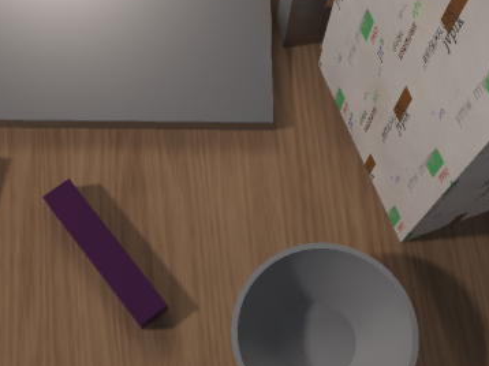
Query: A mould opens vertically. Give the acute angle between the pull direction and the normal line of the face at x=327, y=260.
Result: About 57°
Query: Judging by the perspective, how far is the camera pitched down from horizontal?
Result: About 69°
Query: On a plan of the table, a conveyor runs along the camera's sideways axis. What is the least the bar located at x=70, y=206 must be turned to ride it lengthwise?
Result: About 51°
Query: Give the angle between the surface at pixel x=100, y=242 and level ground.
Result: About 0°
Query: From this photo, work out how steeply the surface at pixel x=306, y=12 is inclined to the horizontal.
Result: About 90°
